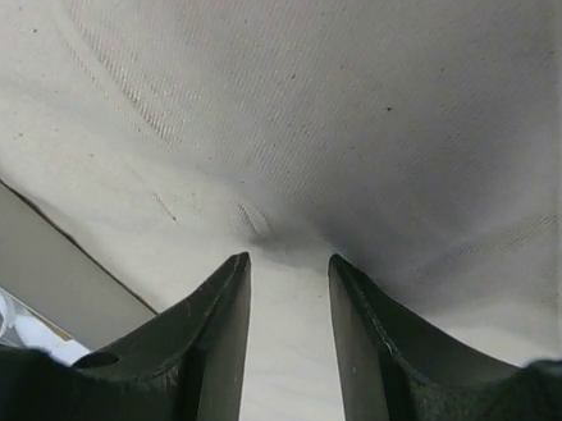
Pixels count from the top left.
Q1. Estimate the distance between the camera and point [316, 106]. In millimetres, please. Roughly is fine. Number only.
A1. 96

Q2. what is distance of point [389, 124] to the camera
In millimetres, please. Roughly is fine. Number only.
A2. 93

Q3. Tell which is farther away: point [202, 270] or point [470, 165].
A3. point [202, 270]

Q4. Find the real distance, not the image one, between point [470, 165] and point [522, 324]. In millimetres, please. Roughly is fine. Number only.
A4. 63

Q5. please estimate depth for point [108, 230]
In millimetres, please. Roughly is fine. Number only.
A5. 176

Q6. Which would the camera see as farther away: point [309, 99] or point [522, 324]?
A6. point [522, 324]

Q7. Point [202, 270] and point [108, 230]: distance (millimetres)? Roughly is fine. Number only.
A7. 36

